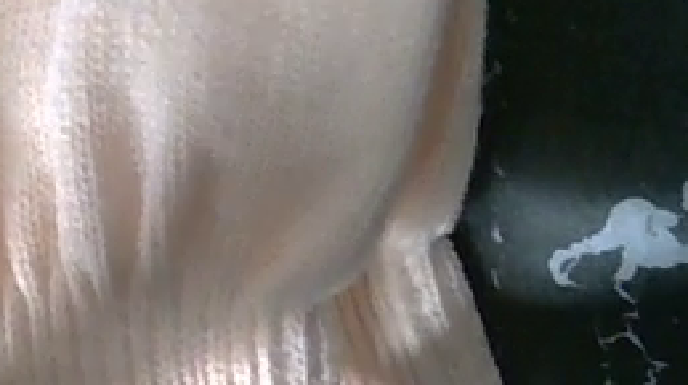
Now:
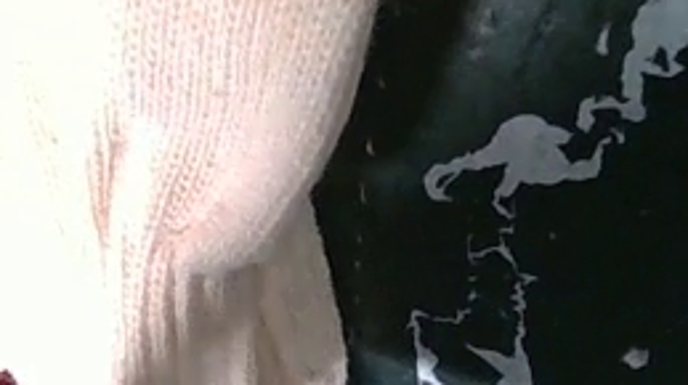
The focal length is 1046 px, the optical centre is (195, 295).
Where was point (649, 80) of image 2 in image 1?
out of view
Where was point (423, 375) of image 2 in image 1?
out of view
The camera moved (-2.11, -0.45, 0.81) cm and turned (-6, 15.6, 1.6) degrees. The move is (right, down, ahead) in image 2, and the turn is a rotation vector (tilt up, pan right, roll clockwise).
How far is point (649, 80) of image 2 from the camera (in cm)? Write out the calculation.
Same point in image 1: out of view, so can't triangulate
Depth ≈ 10.5 cm
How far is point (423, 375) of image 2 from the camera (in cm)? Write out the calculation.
Same point in image 1: out of view, so can't triangulate
Depth ≈ 15.3 cm
